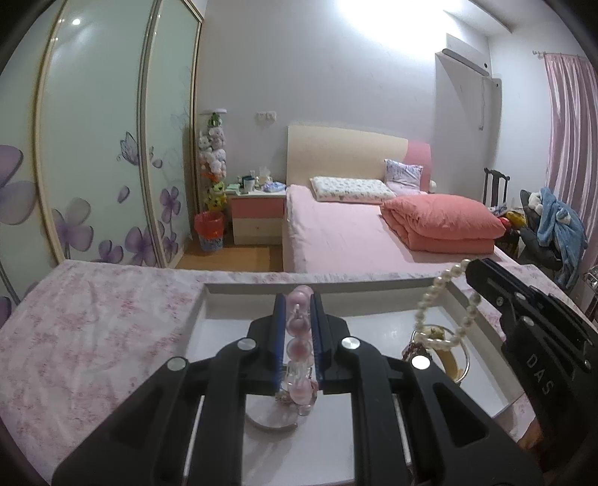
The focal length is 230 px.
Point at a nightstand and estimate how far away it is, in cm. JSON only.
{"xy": [258, 211], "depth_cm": 183.2}
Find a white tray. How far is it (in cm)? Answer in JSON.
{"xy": [383, 311], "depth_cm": 26.2}
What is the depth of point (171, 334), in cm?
21.2
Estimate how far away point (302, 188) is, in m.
1.96
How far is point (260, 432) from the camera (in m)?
0.13
